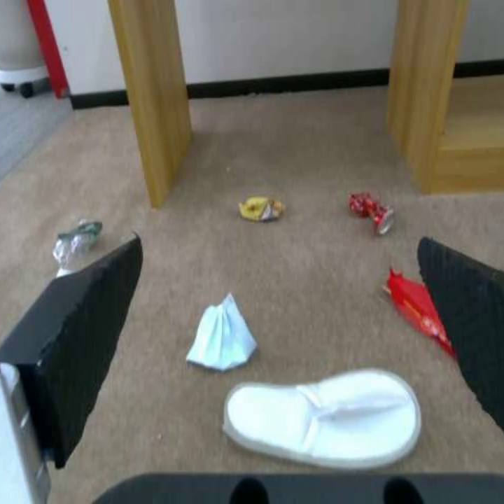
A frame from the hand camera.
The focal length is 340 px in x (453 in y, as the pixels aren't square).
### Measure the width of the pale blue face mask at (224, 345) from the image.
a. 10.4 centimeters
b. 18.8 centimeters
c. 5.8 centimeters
a.

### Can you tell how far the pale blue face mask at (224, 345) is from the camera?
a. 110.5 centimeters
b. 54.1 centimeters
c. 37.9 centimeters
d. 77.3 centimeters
b.

